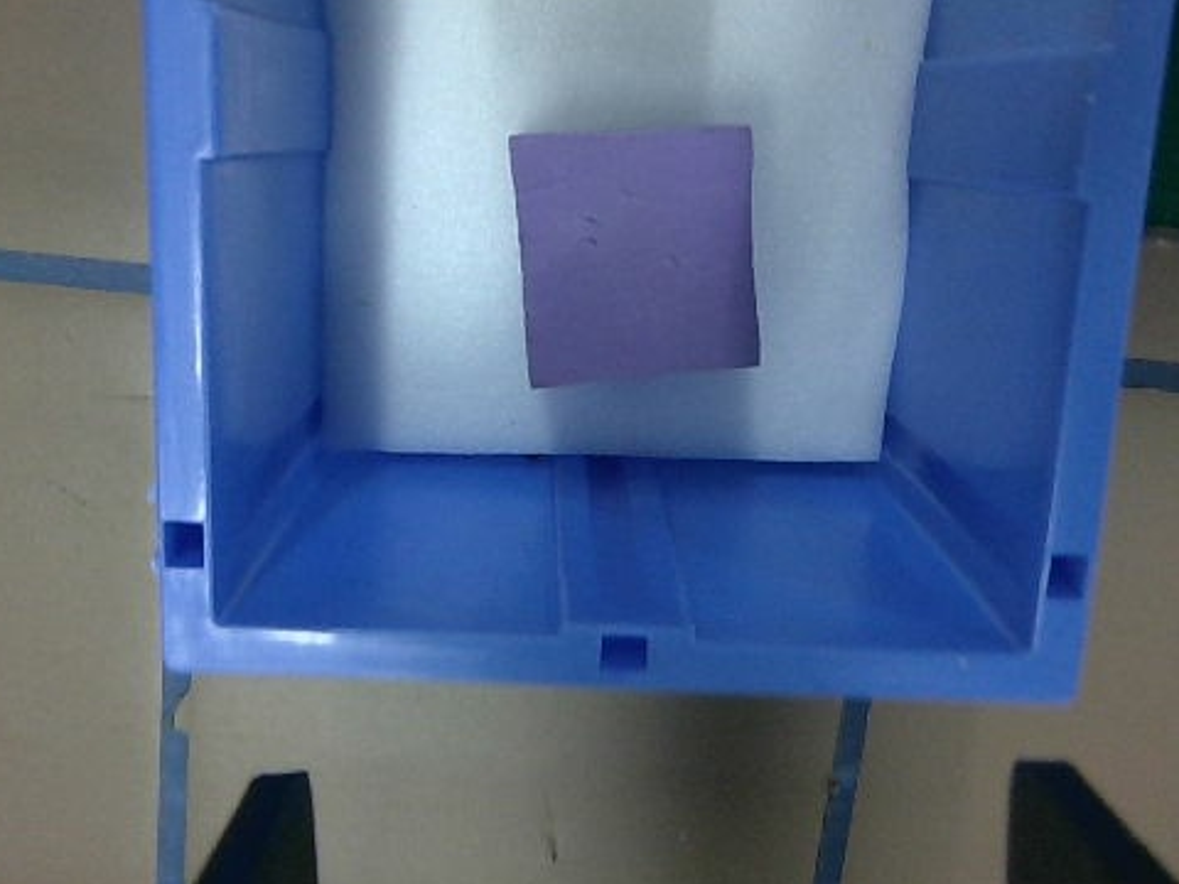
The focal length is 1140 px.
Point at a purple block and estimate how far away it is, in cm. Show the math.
Location: (637, 219)
Edges: (629, 134), (649, 373)
Size in pixels = sqrt((649 - 629)^2 + (373 - 134)^2) = 240 px
Real size ≈ 5.9 cm
Distance from the camera = focal length * real size / size in pixels = 1140 * 5.9 / 240 = 28.0 cm
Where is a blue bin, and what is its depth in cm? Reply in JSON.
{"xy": [927, 570], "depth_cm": 28.5}
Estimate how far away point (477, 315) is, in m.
0.331
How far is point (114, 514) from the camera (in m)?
0.384
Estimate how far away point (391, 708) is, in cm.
40.0
